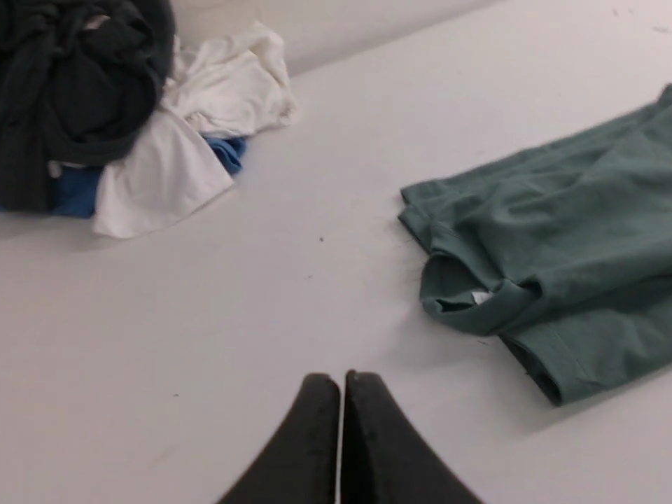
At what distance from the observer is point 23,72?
2.003 ft

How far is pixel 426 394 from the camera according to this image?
41.3cm

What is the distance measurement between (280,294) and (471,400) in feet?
0.594

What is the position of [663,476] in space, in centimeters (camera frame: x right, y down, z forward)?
(17.7, 12.2, 34.5)

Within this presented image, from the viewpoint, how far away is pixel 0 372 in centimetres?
50.6

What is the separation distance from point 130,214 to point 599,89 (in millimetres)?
486

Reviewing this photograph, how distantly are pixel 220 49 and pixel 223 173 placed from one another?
0.149 metres

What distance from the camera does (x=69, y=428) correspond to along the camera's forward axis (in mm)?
448

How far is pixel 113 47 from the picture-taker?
0.603m

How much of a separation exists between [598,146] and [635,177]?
7.6 centimetres

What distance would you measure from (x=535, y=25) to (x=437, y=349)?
20.41 inches

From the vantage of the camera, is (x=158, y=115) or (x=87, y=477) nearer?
(x=87, y=477)

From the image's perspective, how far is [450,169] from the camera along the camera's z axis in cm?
59.6

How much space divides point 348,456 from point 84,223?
24.02 inches

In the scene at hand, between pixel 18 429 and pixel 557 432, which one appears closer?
pixel 557 432

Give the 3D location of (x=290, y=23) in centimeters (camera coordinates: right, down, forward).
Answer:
(-5.6, -28.1, 78.3)

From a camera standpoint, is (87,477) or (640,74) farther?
(640,74)

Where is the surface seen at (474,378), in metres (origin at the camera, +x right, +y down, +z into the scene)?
(0.091, 0.083, 0.416)

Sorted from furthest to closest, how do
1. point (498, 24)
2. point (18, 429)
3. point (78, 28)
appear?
point (498, 24) > point (78, 28) > point (18, 429)

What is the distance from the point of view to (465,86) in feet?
2.314

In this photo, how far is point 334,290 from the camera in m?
0.504

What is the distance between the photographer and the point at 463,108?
0.673m

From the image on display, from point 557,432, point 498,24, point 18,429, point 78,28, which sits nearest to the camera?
point 557,432
